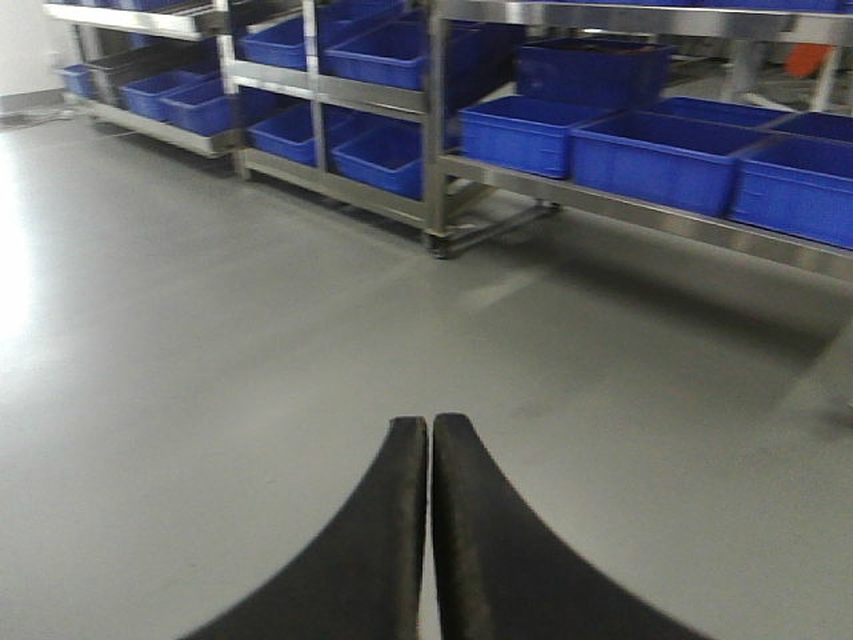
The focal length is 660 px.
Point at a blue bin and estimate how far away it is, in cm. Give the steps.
Pixel: (671, 160)
Endpoints: (575, 148), (734, 172)
Size in the image = sqrt((734 - 575)**2 + (172 - 148)**2) = 161 px
Real size ~ 46.9 cm
Distance from the camera = focal length * real size / size in the image = 660 * 46.9 / 161 = 192.3 cm
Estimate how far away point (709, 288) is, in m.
2.232
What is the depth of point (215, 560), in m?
1.236
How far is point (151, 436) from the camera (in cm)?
156.6
